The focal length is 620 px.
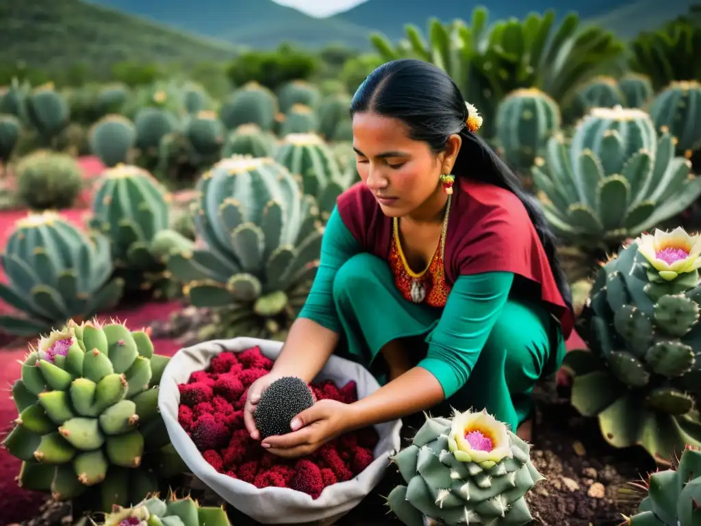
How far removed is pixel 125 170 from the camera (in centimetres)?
338

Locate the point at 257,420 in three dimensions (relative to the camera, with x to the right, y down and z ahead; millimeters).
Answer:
(-223, 378, 1500)

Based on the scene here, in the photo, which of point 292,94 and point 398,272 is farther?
point 292,94

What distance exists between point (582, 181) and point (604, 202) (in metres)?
0.20

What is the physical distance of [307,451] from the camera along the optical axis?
1.46 meters

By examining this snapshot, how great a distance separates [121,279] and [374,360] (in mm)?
1713

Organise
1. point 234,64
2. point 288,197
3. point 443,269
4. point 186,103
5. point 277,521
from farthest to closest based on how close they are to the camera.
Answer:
point 234,64, point 186,103, point 288,197, point 443,269, point 277,521

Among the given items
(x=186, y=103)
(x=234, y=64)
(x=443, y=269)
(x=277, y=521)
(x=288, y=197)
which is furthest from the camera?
(x=234, y=64)

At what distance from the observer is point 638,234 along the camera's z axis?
8.63ft

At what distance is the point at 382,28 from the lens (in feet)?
31.5

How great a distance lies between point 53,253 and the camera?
111 inches

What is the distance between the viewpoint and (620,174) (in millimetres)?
2680

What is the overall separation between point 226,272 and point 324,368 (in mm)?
828

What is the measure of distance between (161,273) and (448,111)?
2224 millimetres

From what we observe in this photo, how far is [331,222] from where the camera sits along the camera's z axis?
1878 mm

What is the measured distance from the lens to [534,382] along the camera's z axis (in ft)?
5.81

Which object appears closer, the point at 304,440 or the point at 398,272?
the point at 304,440

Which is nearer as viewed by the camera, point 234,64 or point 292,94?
point 292,94

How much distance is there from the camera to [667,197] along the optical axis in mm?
2678

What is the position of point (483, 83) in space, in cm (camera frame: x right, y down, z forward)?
(105, -141, 491)

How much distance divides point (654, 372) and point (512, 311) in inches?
18.8

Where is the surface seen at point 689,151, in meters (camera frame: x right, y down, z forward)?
(1.91, -0.63, 3.52)

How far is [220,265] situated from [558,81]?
12.9 ft
